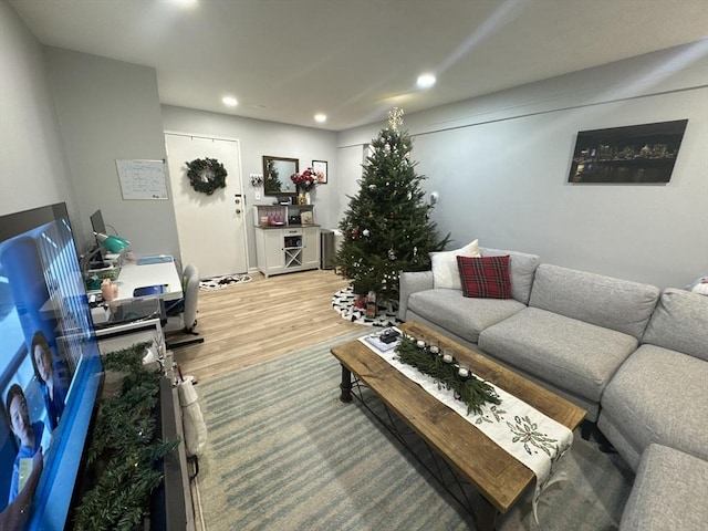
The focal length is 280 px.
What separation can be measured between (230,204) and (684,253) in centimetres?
478

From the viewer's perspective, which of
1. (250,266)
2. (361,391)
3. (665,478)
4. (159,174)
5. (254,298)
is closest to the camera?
(665,478)

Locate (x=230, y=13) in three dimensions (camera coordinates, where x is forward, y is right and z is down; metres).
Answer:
(1.62, -0.71, -1.46)

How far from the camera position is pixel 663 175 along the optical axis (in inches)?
78.7

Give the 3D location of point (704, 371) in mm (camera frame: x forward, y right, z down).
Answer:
(1502, 1876, 566)

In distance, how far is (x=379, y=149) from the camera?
9.70 feet

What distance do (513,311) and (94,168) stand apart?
3.71 m

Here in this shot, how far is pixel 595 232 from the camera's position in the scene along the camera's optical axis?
2.34 metres

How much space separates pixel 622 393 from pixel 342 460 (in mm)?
1472

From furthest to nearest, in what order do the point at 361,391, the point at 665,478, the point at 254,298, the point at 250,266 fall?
the point at 250,266
the point at 254,298
the point at 361,391
the point at 665,478

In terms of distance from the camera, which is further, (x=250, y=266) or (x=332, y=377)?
(x=250, y=266)

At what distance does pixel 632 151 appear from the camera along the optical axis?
6.92 ft

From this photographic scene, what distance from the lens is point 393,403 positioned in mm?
1367

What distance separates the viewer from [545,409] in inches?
51.6

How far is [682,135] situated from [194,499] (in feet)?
11.8

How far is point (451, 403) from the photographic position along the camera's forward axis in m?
1.36

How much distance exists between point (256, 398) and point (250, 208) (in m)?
3.20

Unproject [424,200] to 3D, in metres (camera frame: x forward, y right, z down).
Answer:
(3.64, 0.91, -0.84)

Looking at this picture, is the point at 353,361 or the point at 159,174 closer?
the point at 353,361

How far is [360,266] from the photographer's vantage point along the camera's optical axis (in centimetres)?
311

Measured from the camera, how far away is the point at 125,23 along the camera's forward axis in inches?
69.1

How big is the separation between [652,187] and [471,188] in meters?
1.43
